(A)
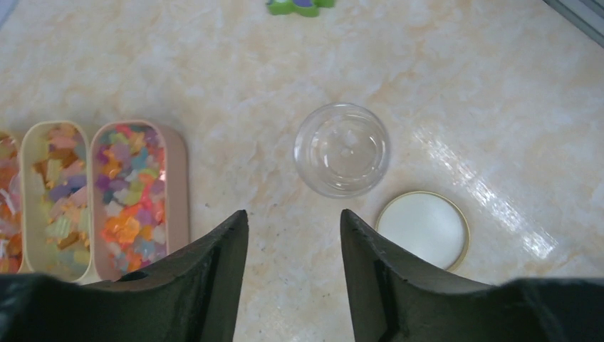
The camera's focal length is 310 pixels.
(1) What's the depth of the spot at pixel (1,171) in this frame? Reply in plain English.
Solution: I'd estimate 38.4 centimeters.
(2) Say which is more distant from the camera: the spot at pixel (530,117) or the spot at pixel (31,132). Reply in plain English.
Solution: The spot at pixel (31,132) sits farther back.
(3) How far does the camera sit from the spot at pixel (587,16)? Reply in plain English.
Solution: Its depth is about 26.8 centimeters.
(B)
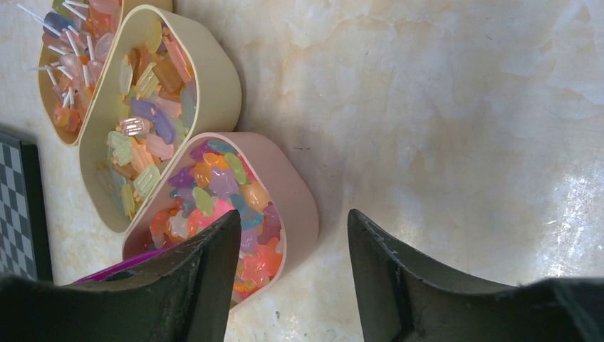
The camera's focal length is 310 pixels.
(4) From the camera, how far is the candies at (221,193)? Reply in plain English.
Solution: Close to 19.5 centimeters.
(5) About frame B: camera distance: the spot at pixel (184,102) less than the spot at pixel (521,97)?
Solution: No
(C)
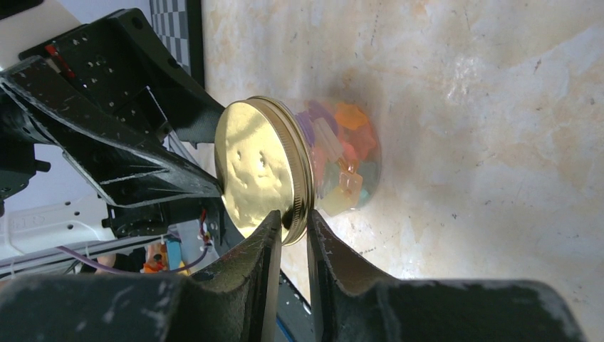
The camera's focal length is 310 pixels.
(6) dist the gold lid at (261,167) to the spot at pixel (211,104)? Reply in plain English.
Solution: It comes to 8.8 centimeters.
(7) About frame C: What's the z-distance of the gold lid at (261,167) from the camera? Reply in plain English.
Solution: The camera is 16.1 centimeters from the gold lid at (261,167).
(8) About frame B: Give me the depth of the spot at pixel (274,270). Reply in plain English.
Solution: The camera is 18.3 centimeters from the spot at pixel (274,270).
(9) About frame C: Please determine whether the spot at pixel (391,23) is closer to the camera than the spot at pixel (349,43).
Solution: Yes
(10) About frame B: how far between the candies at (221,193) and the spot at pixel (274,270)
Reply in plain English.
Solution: They're about 5.8 centimeters apart.
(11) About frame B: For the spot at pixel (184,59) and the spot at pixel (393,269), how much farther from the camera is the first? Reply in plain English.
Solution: 12.4 centimeters behind.
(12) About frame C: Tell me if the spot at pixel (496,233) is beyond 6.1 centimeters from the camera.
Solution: Yes
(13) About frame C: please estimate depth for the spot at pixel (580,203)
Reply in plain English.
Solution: Looks like 10.8 centimeters.
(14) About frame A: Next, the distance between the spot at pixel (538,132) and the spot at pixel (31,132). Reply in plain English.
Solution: I'd say 54.6 centimeters.
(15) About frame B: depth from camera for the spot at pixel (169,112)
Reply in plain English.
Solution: Around 22.6 centimeters.
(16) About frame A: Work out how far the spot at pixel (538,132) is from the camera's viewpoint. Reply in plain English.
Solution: About 27.5 centimeters.
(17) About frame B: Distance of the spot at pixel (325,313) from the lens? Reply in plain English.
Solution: Depth: 20.7 centimeters.
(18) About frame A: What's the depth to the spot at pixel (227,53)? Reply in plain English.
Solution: I'd estimate 34.9 centimeters.
